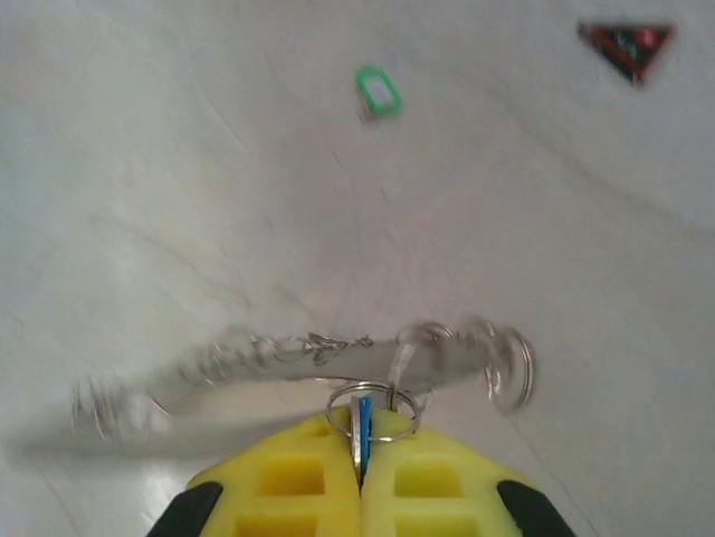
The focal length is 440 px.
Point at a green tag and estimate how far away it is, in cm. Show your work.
Position in the image: (375, 88)
Edge pixels: (364, 98), (391, 83)
Apparent size = √((391 − 364)² + (98 − 83)²) = 31 px
Physical size ≈ 2.2 cm
Distance from the camera = focal length × physical size / apparent size = 440 × 2.2 / 31 = 31.2 cm
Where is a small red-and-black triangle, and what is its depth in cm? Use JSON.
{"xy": [631, 47], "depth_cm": 30.0}
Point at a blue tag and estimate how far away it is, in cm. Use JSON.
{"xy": [363, 408], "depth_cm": 8.6}
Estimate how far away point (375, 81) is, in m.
0.310
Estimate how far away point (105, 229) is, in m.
0.269
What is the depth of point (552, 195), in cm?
26.0
